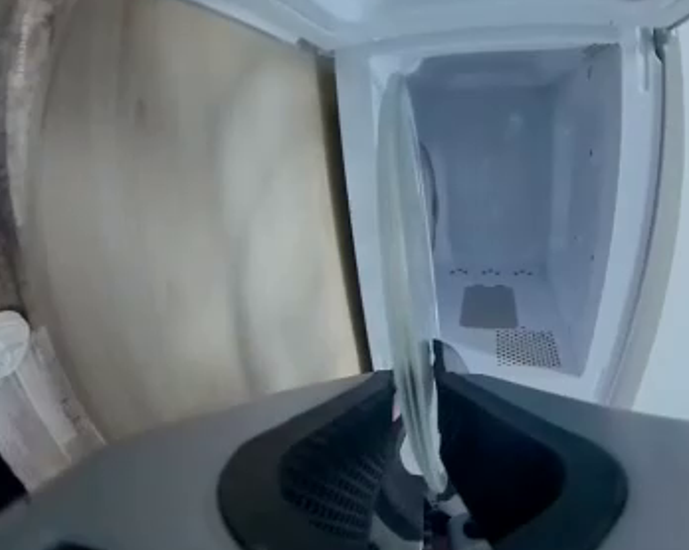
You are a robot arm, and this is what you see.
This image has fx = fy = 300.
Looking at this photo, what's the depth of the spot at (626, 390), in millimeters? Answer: 198
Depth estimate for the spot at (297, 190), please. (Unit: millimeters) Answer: 215
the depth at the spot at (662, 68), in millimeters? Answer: 93
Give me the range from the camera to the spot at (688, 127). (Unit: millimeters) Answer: 100
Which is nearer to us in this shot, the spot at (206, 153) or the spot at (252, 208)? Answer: spot at (206, 153)
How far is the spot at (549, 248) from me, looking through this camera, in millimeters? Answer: 389
